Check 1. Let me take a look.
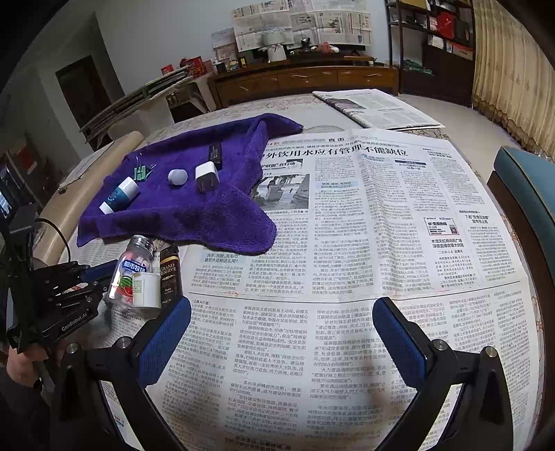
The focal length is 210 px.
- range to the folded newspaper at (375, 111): 14 inches
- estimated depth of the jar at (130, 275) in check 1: 7 inches
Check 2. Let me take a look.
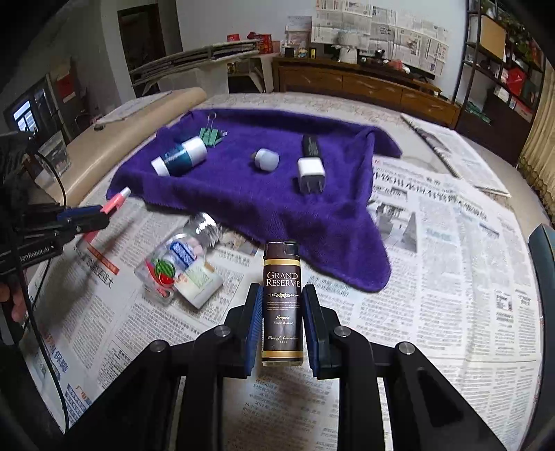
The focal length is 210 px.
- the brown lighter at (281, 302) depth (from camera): 5 inches
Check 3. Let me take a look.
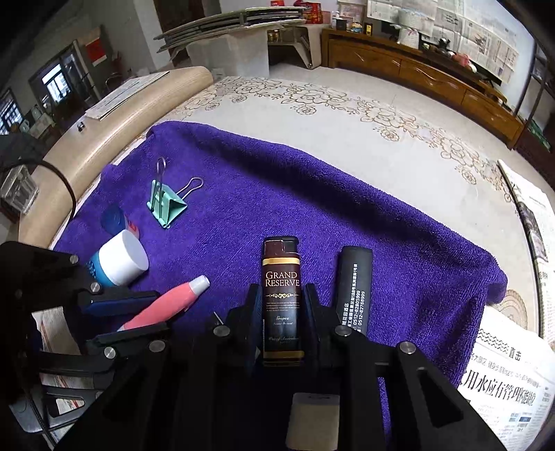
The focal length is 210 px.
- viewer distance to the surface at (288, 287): 5 inches
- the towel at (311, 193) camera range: 6 inches
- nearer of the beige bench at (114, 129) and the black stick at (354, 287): The black stick
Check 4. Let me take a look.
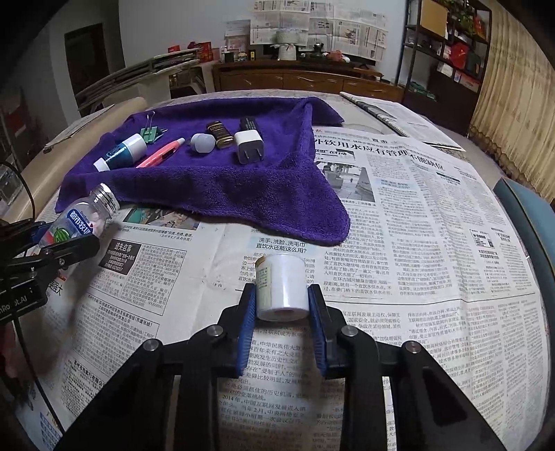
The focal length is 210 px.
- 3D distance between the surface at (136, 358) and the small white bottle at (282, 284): 3 inches
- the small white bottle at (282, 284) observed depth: 4 inches
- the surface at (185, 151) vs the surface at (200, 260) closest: The surface at (200, 260)
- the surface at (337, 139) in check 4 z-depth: 10 inches
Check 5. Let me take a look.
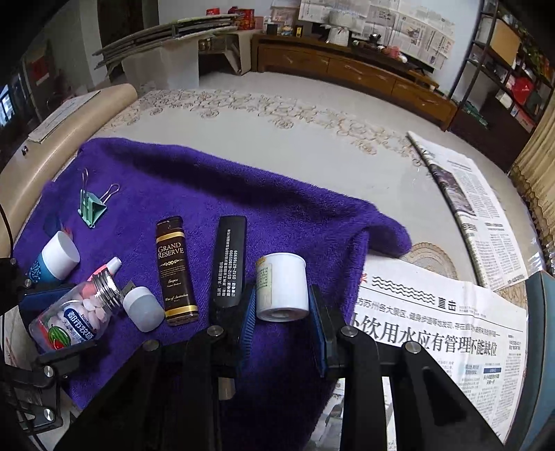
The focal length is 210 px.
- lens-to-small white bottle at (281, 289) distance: 4 inches
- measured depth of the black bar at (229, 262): 5 inches
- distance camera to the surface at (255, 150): 9 inches
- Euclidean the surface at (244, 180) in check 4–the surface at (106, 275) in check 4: 5 inches
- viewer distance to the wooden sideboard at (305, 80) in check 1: 62 inches
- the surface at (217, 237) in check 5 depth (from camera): 6 inches
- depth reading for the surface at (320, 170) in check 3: 5 inches
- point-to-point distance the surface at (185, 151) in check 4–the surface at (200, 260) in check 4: 7 inches
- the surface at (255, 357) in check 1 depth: 5 inches
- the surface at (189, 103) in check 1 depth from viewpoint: 68 inches
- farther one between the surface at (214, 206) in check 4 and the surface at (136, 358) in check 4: The surface at (214, 206) in check 4
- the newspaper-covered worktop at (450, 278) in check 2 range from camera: 6 inches
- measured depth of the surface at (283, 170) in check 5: 8 inches
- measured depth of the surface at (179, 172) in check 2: 10 inches
